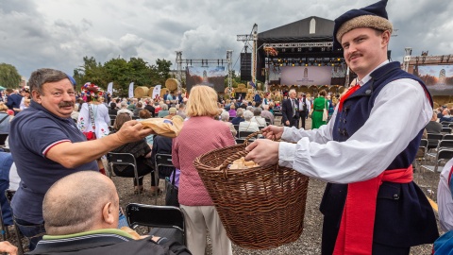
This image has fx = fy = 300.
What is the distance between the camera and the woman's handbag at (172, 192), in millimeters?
2427
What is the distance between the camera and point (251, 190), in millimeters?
1158
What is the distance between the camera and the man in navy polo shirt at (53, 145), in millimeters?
1352
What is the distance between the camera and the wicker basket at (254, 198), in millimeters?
1177
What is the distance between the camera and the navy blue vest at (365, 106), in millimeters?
1196
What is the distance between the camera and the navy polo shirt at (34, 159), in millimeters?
1441
